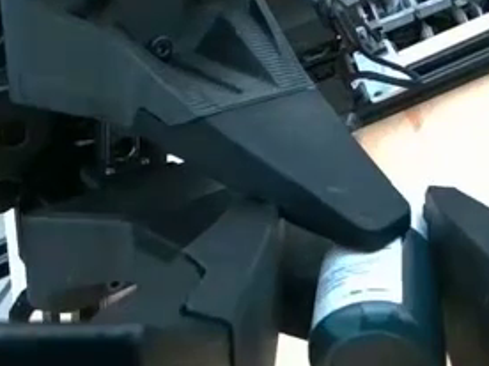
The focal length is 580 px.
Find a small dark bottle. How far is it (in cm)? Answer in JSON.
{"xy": [376, 345], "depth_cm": 7.7}
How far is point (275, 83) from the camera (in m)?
0.12
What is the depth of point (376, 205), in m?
0.10
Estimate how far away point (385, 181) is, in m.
0.10
